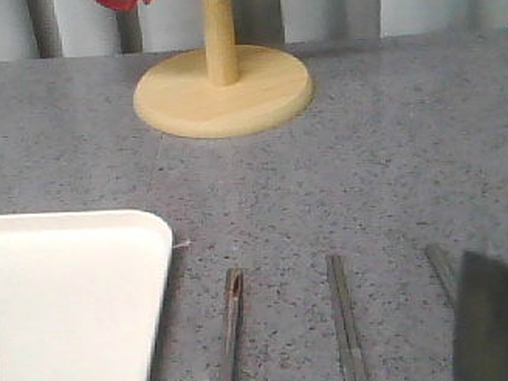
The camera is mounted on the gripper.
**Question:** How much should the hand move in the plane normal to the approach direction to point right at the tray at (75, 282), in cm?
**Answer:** It's 8.5 centimetres to the left and 16.8 centimetres down in the gripper's frame.

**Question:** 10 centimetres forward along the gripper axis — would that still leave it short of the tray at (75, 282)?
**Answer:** Yes.

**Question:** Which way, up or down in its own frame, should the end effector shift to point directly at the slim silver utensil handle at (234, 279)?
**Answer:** It's down.

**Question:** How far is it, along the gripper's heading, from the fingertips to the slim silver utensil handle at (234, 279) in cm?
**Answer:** Roughly 27.4 centimetres.

